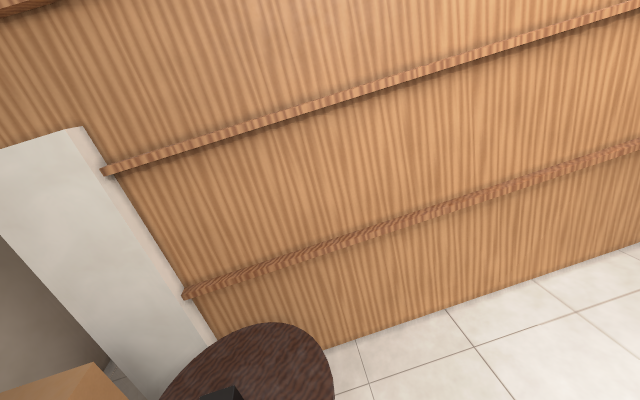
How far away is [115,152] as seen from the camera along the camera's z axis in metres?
1.121

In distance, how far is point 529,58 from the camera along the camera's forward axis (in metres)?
1.227

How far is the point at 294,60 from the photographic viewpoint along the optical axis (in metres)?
1.092

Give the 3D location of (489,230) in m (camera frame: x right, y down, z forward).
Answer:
(0.967, 0.174, 1.557)

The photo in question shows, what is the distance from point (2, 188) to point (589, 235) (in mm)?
2938

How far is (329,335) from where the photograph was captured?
167.7 centimetres

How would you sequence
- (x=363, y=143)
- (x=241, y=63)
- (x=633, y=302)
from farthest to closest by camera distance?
(x=633, y=302) > (x=363, y=143) > (x=241, y=63)

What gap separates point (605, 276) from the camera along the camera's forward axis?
1631 mm

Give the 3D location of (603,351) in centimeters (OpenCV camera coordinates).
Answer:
(134.7, 72.0, 129.7)

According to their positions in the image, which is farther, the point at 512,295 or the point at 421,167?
the point at 512,295

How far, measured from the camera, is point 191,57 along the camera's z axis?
1.037 m

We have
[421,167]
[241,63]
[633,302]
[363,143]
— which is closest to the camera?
[241,63]

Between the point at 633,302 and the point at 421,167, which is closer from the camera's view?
the point at 421,167

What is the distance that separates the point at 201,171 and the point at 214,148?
121 mm

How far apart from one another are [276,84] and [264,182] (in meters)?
0.424

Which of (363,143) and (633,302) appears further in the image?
(633,302)

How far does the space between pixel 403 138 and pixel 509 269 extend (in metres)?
1.142

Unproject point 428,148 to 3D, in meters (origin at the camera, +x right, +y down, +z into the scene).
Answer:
(0.523, -0.248, 1.316)

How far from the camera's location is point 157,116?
1094mm

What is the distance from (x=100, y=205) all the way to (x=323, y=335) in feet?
4.394

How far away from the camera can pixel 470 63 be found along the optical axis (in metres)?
1.197

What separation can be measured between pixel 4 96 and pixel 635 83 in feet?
9.000

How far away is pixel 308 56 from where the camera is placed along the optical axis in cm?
109.4
